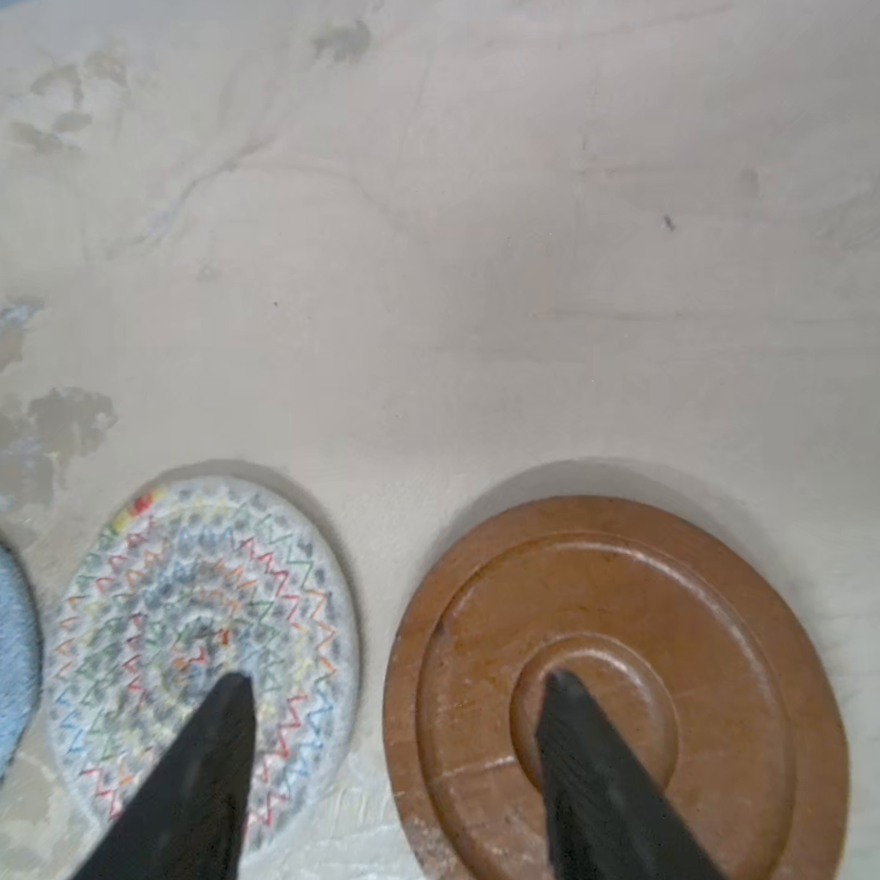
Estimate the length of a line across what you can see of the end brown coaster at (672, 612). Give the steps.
Physical size ≈ 11.0 cm
Edges: (383, 709), (838, 709)
Size in the image = 838 - 383 = 455 px
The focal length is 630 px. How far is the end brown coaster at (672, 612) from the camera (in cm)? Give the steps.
Distance = focal length · physical size / size in the image = 630 · 11.0 / 455 = 15.2 cm
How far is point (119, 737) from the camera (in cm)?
19.3
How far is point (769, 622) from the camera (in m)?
0.151
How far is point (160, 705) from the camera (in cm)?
19.2
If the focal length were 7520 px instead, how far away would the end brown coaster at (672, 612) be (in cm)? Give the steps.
Distance = focal length · physical size / size in the image = 7520 · 11.0 / 455 = 181.8 cm
